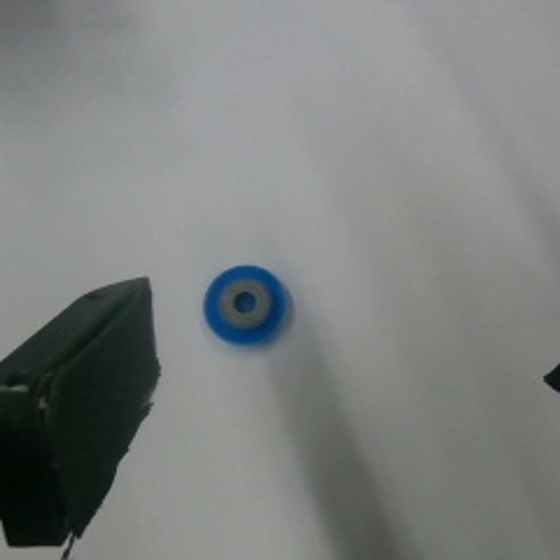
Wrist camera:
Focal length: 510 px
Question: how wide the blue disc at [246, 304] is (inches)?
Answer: roughly 1.2 inches

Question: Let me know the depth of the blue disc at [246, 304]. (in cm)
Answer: roughly 18.0 centimeters

